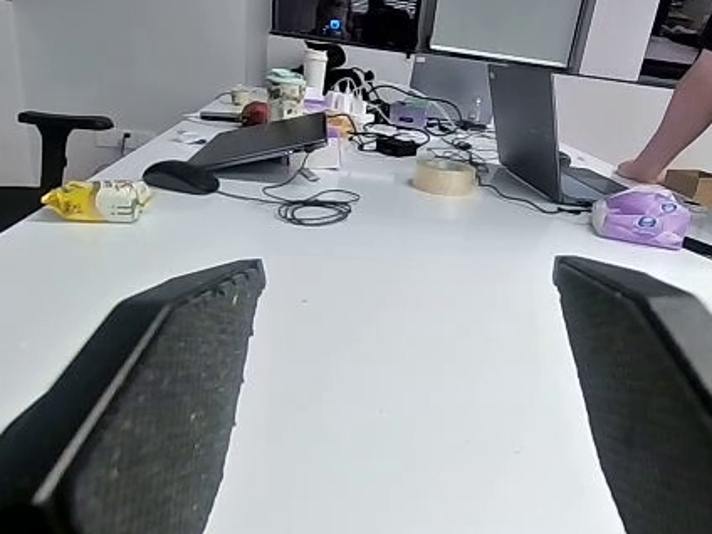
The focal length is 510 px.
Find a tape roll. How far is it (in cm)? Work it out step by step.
Position in the image: (437, 177)
Endpoints: (414, 172), (476, 183)
Size in the image = √((476 − 414)² + (183 − 172)²) = 63 px
True size ≈ 11.1 cm
Depth = focal length × true size ÷ size in the image = 510 × 11.1 ÷ 63 = 89.9 cm
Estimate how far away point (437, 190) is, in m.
0.89
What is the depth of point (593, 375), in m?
0.08
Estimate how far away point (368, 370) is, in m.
0.38
